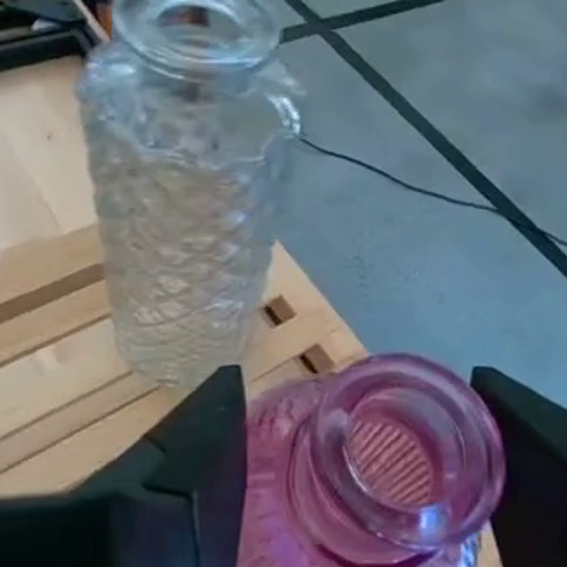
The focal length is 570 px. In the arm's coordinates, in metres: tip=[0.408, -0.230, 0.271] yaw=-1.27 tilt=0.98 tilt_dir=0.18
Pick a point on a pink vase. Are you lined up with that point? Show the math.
Pink vase: at (360, 480)
Going straight down, the gripper lands at: (360, 407)
Gap right in the image: about -0.005 m
Gap up in the image: about -0.020 m
Image right, in the arm's axes = (cos(yaw), sin(yaw)) = (cos(-1.27), sin(-1.27)) = (0.296, -0.955)
Image up, in the arm's axes = (-sin(yaw), cos(yaw)) = (0.955, 0.296)
Move = gap right * image right + gap up * image up = -0.005 * (0.296, -0.955) + (-0.020) * (0.955, 0.296) = (-0.021, -0.001) m
New position = tip + move = (0.408, -0.230) + (-0.021, -0.001) = (0.387, -0.231) m
Distance to move = sqrt((-0.021)^2 + (-0.001)^2) = 0.021 m
Lined up (within 0.02 m)? 0.021 >= 0.02, so no
